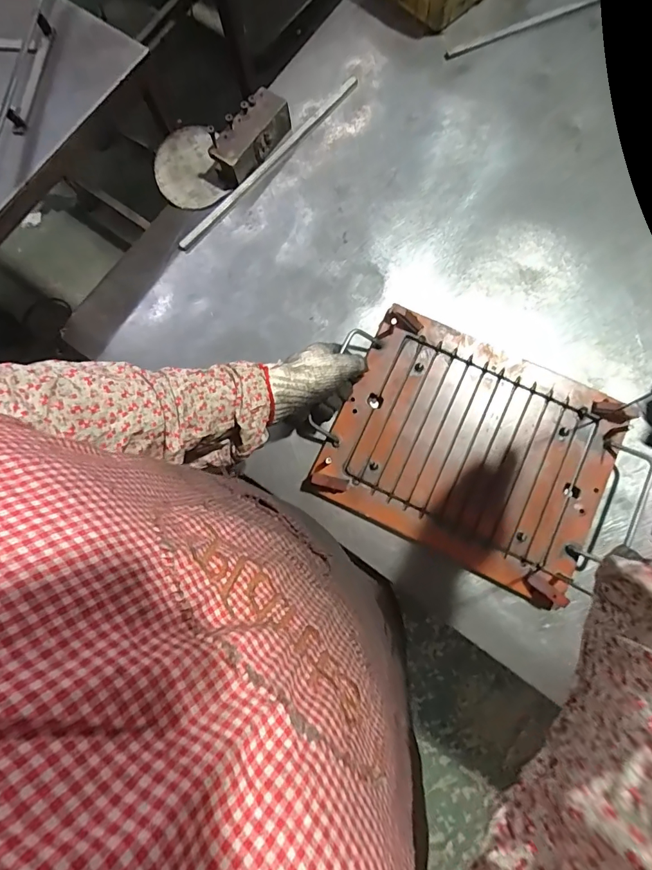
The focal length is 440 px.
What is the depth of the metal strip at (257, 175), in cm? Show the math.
Edges: (179, 249), (357, 78)
Actual size: about 35.0 cm
Apparent size = sqrt((357 - 179)^2 + (249 - 78)^2) = 247 px
Distance = focal length * actual size / apparent size = 440 * 35.0 / 247 = 62.3 cm
